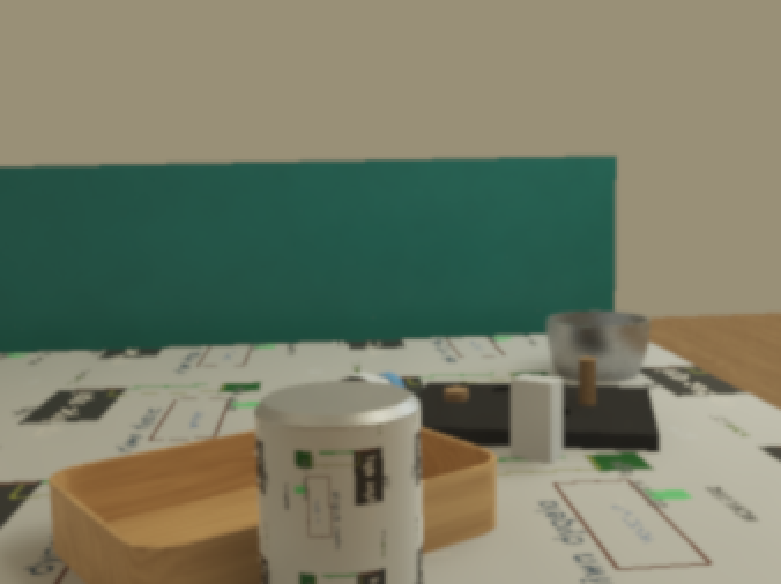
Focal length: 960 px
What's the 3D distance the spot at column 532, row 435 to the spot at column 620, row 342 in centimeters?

around 26.7 centimetres

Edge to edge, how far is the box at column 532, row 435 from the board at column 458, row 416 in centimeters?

around 0.8 centimetres

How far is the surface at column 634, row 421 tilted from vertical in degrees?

around 90 deg

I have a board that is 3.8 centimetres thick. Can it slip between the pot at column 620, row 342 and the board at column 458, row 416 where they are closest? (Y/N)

Y

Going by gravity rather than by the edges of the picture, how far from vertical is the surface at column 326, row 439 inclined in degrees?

around 1 deg

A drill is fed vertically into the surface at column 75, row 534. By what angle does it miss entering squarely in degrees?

around 90 deg

